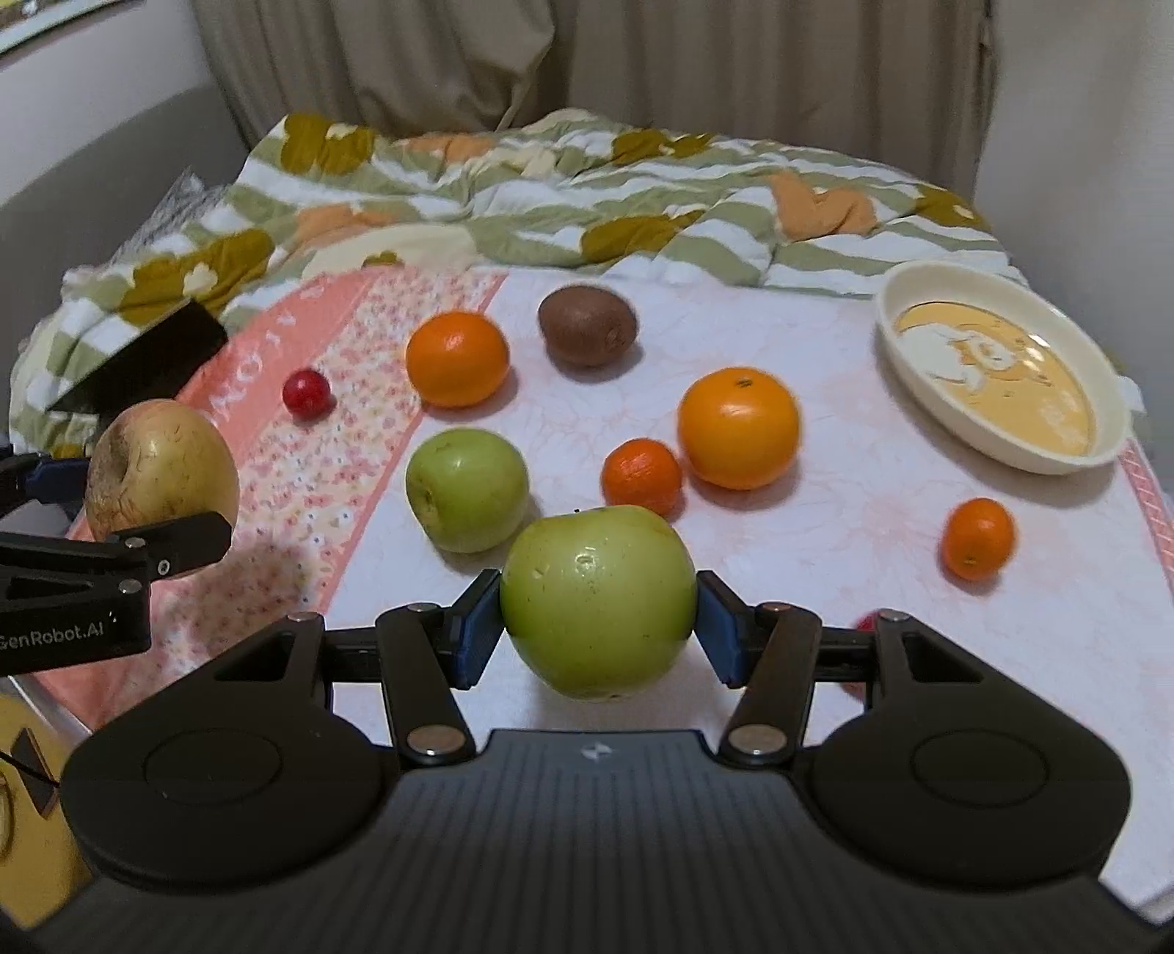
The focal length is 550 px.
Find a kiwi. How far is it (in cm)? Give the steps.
Location: (588, 325)
Endpoints: (539, 330), (638, 330)
Span in the image = 638 - 539 = 99 px
Real span ≈ 5.6 cm
Depth = focal length · real span / span in the image = 550 · 5.6 / 99 = 31.1 cm
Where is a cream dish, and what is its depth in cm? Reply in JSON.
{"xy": [997, 373], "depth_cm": 29.0}
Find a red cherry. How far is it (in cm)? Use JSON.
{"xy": [307, 393], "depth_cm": 28.9}
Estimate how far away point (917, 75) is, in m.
0.968
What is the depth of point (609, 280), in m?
0.383
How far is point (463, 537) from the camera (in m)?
0.215
